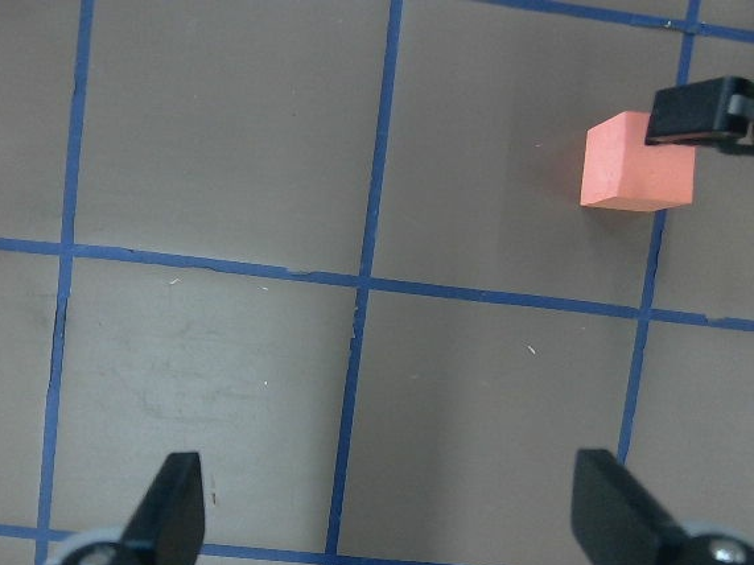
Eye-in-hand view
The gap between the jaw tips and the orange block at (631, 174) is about 37.8 cm.
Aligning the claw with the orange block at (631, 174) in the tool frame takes 19.2 cm to the right and 7.8 cm up.
